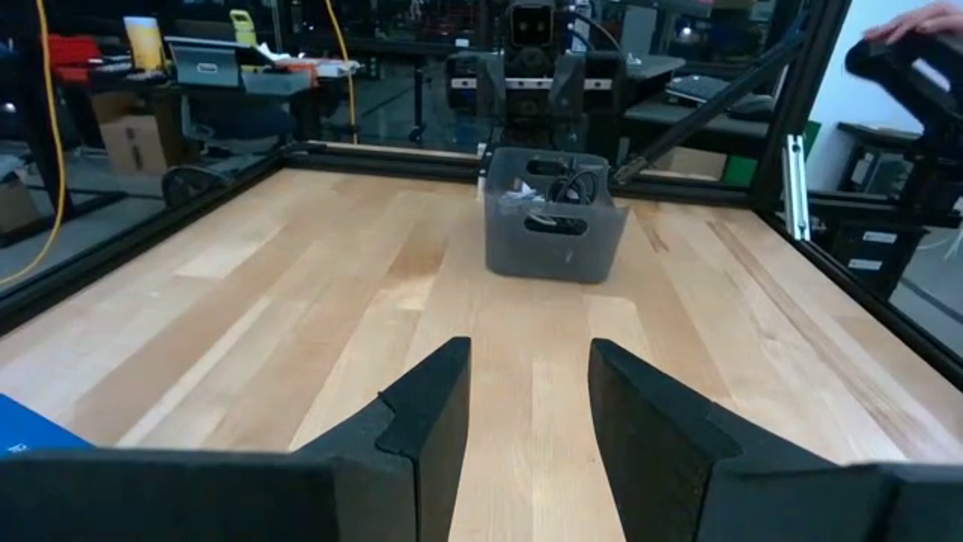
1. How far is the blue package at (27,431) in front of your fingers, counting only the gripper's forward direction? Reply in plain English.
The blue package at (27,431): 6.5 centimetres.
2. To get my fingers lined up with the blue package at (27,431), which way and how far do I move sideways? Reply in plain English.
From here, 19.6 centimetres to the left.
